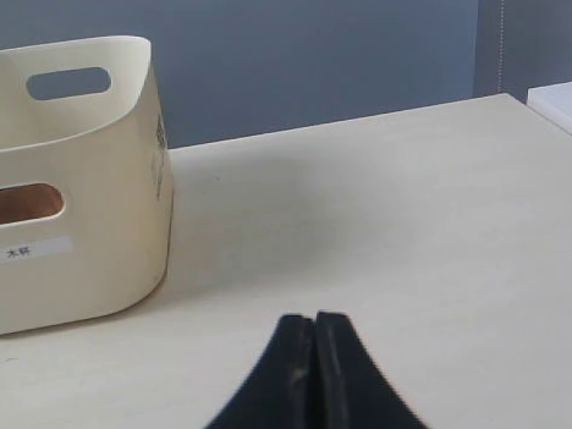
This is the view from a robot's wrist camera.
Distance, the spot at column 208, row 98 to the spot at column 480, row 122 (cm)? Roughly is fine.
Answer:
They're about 49 cm apart.
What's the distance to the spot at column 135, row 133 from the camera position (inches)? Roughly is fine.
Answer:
Somewhere near 16 in.
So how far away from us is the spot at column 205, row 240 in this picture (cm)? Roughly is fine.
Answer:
Looks like 52 cm.
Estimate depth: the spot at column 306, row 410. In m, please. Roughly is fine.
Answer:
Roughly 0.09 m.
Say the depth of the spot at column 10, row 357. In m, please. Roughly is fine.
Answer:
Its depth is about 0.43 m.
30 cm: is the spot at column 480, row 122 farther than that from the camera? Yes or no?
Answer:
yes
